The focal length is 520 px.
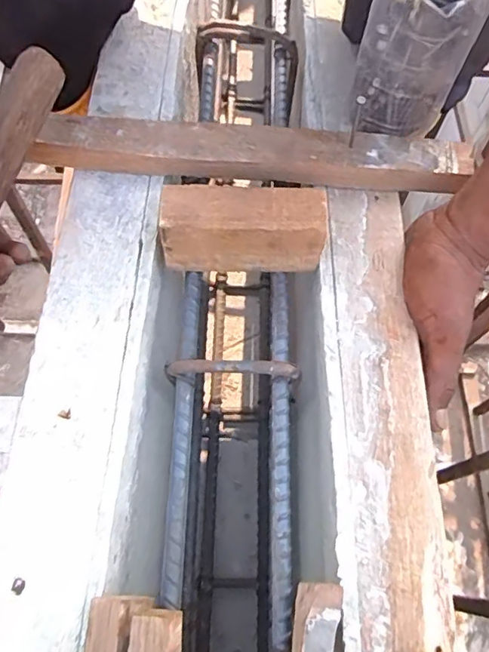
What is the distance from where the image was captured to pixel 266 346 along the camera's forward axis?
56.8 centimetres

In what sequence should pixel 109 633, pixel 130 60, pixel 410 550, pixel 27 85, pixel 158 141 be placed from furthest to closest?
pixel 130 60 → pixel 158 141 → pixel 27 85 → pixel 410 550 → pixel 109 633

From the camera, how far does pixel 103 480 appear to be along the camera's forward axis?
28.0 cm

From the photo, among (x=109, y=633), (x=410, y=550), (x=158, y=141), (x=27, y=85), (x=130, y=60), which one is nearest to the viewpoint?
(x=109, y=633)

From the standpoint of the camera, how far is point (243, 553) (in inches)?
19.59

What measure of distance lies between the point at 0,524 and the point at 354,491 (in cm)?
18.8

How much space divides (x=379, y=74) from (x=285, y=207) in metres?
0.111

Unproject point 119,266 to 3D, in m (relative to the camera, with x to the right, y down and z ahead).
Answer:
(-0.081, -0.039, 0.335)

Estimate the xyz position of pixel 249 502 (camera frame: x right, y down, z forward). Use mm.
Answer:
(5, 175, 516)

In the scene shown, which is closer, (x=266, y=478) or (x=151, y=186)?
(x=151, y=186)

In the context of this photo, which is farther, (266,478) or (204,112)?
(266,478)

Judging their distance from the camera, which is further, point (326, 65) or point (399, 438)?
point (326, 65)

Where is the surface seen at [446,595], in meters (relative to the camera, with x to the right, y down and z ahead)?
(0.103, 0.138, 0.265)

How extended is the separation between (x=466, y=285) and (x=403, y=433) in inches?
3.69

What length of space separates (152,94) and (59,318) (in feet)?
0.637

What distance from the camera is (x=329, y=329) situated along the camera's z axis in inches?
12.80

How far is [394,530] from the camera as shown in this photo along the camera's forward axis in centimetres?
27.7

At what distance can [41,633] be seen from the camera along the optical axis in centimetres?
25.0

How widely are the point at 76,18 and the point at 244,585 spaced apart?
0.489 metres

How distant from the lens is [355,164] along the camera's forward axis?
0.350m

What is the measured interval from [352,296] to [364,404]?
7.0 cm

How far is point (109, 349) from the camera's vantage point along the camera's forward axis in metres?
0.312

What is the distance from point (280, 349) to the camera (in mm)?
331
